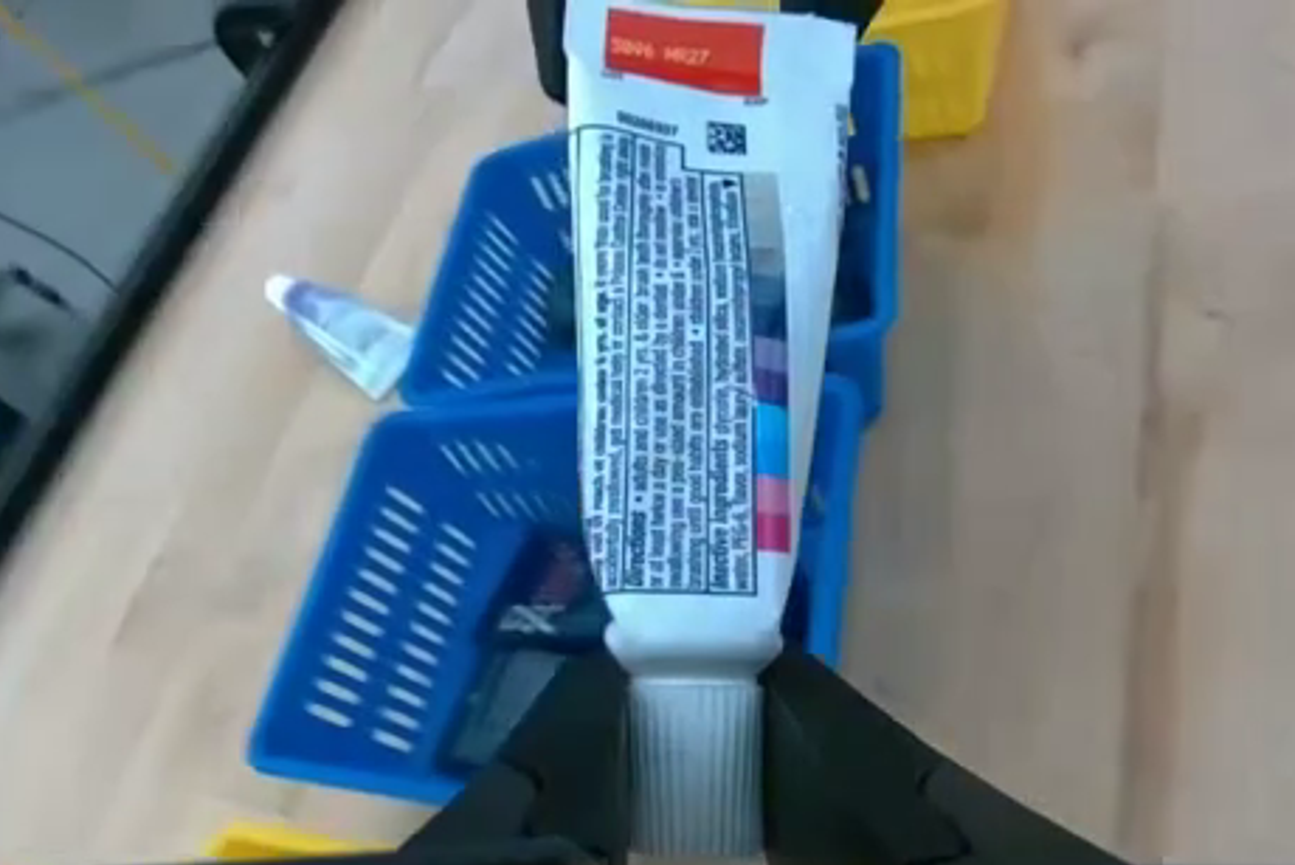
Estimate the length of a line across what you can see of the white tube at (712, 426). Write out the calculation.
Real size ≈ 2.5 cm
Endpoints: (581, 426), (812, 426)
Apparent size = 812 - 581 = 231 px
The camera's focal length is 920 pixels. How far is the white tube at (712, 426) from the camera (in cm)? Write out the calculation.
Distance = focal length · real size / apparent size = 920 · 2.5 / 231 = 10.0 cm
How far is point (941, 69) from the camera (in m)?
0.28
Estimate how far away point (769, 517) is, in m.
0.09
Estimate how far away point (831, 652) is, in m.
0.19
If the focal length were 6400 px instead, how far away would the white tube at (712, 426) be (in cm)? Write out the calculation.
Distance = focal length · real size / apparent size = 6400 · 2.5 / 231 = 69.3 cm
